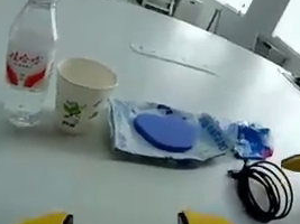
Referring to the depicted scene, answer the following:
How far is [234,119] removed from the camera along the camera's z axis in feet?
1.765

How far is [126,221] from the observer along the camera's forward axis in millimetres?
232

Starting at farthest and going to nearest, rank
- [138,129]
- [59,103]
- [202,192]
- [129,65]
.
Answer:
1. [129,65]
2. [138,129]
3. [202,192]
4. [59,103]

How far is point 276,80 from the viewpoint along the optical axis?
1.167 metres

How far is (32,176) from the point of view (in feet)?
0.732

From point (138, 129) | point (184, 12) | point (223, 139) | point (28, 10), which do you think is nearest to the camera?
point (28, 10)

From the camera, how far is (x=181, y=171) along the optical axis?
0.328m

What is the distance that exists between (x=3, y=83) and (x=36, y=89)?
0.122 meters

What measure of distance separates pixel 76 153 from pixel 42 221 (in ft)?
0.614

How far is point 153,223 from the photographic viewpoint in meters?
0.243

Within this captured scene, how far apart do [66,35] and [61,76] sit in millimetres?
330

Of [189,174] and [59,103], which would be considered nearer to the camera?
[59,103]

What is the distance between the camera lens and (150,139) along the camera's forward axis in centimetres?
34.1

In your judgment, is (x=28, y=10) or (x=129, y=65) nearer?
(x=28, y=10)

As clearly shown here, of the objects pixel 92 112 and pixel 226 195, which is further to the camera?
pixel 226 195

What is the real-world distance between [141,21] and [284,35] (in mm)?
2607

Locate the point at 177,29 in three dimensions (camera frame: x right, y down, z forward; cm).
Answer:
(13.2, -37.2, 102.8)

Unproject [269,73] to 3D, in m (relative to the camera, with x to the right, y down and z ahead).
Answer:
(0.679, -0.216, 1.216)

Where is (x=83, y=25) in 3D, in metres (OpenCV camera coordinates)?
(-0.182, -0.245, 0.614)

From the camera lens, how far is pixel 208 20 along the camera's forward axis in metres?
3.860

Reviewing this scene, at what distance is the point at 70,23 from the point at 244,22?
1575 mm

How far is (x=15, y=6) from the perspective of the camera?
55.4 centimetres

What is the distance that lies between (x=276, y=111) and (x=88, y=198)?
724mm
